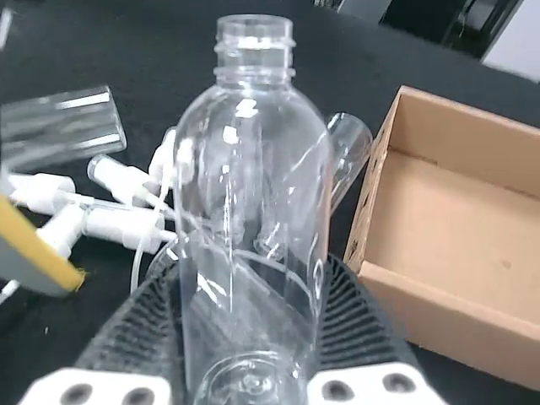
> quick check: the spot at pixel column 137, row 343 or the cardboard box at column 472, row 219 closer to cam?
The spot at pixel column 137, row 343 is closer to the camera.
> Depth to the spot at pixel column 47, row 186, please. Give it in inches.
Roughly 9.4 in from the viewpoint.
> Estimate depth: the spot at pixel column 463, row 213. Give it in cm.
Looks like 31.6 cm.
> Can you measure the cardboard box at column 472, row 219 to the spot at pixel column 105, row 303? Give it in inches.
About 11.0 in apart.
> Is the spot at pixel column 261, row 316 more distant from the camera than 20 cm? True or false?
false
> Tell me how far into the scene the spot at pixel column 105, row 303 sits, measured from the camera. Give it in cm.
It's 21.5 cm away.
